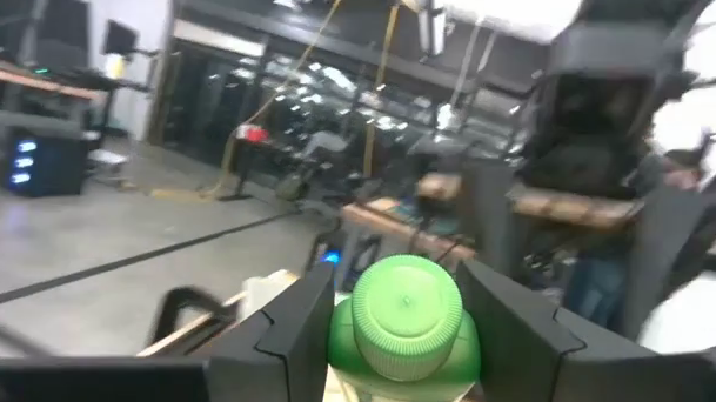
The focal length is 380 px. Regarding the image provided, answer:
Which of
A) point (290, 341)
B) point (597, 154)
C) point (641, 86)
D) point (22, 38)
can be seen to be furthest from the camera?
point (22, 38)

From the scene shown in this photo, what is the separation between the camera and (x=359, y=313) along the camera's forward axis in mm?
81

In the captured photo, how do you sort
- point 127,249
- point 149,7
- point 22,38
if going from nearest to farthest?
point 127,249, point 22,38, point 149,7

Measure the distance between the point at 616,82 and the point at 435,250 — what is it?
177.1cm

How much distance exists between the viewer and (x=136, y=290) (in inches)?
87.45

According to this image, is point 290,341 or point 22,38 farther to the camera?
point 22,38

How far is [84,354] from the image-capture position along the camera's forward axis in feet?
5.313

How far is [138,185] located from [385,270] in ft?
15.187

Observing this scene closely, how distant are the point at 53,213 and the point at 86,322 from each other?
148.6cm

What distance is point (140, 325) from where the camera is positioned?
1931mm

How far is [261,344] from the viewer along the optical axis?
61mm

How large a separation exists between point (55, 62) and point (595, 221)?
173.08 inches

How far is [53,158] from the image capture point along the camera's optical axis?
298.6 cm

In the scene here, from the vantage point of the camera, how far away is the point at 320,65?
4.727 m

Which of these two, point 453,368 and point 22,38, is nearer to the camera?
point 453,368

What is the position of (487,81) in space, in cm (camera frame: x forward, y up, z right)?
(453.8, 143.0, 155.2)

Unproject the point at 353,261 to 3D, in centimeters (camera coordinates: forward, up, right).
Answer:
(219.2, -34.9, -2.6)

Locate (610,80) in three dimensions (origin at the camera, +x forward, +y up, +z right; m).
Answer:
(0.175, 0.056, 0.118)

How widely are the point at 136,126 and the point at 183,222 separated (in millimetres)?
2170

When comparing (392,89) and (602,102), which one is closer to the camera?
(602,102)

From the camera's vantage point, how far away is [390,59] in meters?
4.645

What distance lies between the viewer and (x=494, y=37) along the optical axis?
14.563ft

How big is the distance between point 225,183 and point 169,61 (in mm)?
1686
